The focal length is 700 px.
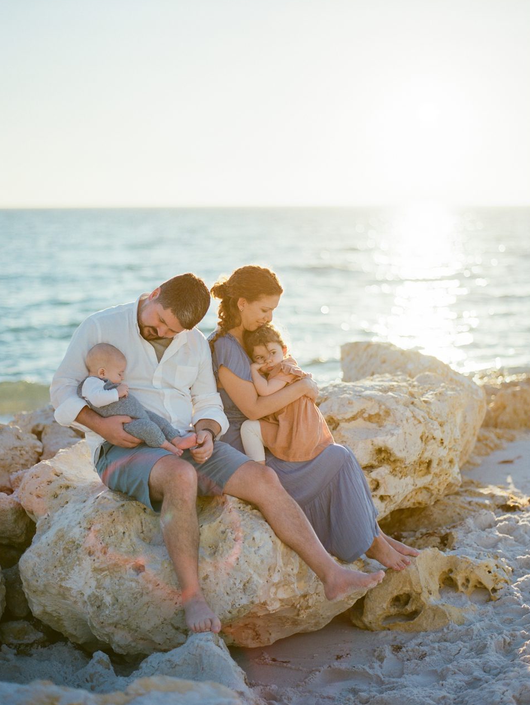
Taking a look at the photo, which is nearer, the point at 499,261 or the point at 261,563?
the point at 261,563

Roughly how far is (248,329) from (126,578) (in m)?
1.64

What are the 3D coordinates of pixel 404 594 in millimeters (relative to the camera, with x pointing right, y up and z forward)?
(830, -1442, 4147)

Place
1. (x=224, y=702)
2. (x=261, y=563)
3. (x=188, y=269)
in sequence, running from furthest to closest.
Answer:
(x=188, y=269) → (x=261, y=563) → (x=224, y=702)

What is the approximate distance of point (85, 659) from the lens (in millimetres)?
3860

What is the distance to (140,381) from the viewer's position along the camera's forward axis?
13.7ft

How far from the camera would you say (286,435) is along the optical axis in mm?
4177

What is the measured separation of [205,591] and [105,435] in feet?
3.31

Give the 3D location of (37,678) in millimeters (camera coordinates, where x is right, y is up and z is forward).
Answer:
(-1170, -1677, 3567)

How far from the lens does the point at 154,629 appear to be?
12.1 feet

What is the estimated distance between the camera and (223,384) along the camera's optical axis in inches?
169

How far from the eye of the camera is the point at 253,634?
3.93 meters

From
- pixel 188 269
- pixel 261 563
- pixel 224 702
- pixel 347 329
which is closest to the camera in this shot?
pixel 224 702

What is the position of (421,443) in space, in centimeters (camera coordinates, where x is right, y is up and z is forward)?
(109, -63, 485)

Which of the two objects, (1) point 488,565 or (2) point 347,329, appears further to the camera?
(2) point 347,329

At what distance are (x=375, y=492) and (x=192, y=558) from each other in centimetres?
157

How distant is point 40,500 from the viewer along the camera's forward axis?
430 centimetres

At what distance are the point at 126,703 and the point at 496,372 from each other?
9186mm

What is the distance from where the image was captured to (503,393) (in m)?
8.13

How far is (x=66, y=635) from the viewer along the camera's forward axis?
3983mm

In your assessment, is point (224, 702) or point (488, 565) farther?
point (488, 565)

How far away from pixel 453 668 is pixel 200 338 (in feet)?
7.43

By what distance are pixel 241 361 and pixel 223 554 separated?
1173 mm
